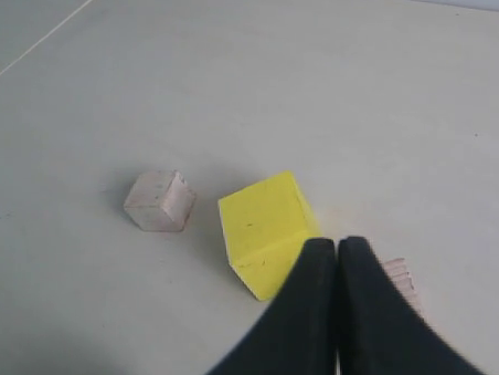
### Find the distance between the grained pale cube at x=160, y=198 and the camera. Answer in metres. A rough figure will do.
It's 0.47m away.

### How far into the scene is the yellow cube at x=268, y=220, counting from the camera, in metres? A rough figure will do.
Approximately 0.39m.

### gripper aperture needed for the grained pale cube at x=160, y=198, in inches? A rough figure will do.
That'd be about 2in.

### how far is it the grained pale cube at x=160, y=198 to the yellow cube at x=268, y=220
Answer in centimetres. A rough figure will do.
Estimated: 13cm.

